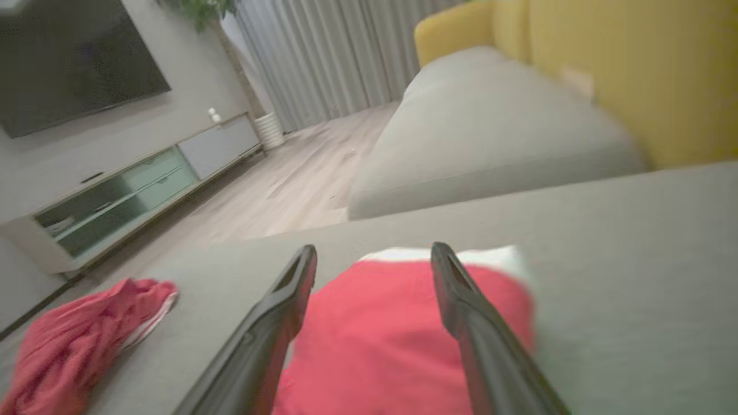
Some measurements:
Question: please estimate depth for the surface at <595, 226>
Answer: 25.2 centimeters.

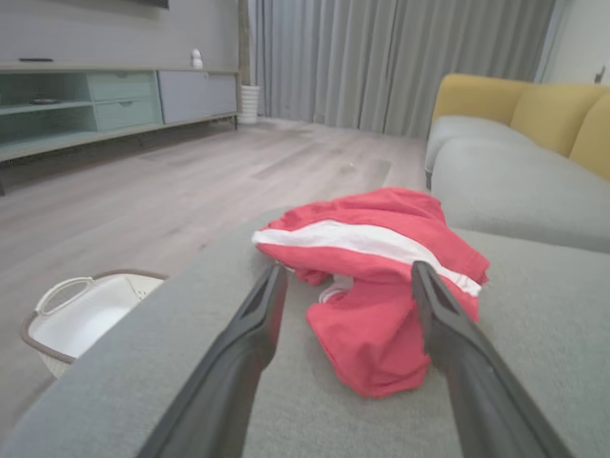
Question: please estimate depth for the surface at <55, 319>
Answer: 65.5 centimeters.

